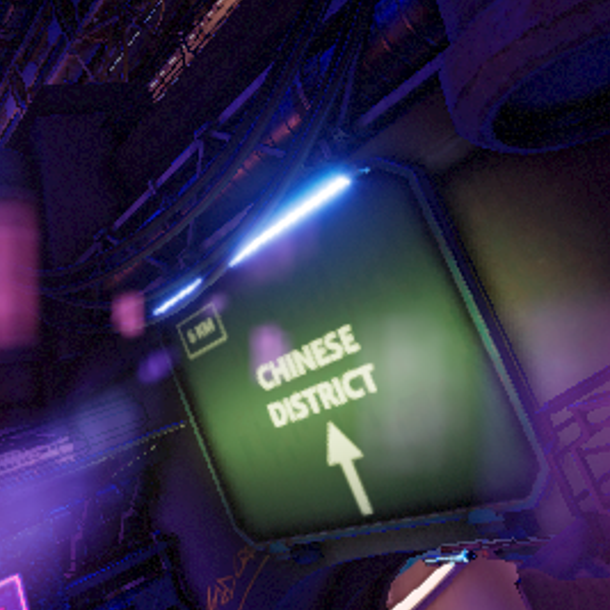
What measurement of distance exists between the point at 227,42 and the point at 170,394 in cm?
880

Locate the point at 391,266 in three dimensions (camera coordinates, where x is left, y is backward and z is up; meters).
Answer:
(-1.28, -11.95, 0.59)

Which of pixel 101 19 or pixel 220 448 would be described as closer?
pixel 220 448

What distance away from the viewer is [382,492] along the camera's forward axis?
42.7ft

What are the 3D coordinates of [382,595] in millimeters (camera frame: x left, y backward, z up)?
(-2076, -21071, -8269)

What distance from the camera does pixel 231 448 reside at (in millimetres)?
15647

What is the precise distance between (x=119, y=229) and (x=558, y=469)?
574 inches

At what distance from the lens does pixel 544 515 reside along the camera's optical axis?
11791 mm

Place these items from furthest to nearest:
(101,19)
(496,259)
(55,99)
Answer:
1. (101,19)
2. (55,99)
3. (496,259)

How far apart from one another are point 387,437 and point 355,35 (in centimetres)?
641

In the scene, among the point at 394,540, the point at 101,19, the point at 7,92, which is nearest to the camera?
the point at 394,540

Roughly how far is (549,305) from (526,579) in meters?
5.60

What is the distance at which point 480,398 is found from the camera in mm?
11363

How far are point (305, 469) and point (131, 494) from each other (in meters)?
6.44

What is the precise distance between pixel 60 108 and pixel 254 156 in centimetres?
1080

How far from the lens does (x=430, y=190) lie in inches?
447

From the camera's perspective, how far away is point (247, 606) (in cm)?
1750

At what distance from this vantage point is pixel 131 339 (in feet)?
58.8

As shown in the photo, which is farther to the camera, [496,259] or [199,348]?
[199,348]

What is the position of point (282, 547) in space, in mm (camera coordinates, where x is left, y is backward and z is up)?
(534, -14826, -4951)

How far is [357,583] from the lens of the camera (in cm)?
1852

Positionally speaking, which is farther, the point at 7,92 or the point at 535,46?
the point at 7,92

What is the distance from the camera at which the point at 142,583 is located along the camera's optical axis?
62.6ft
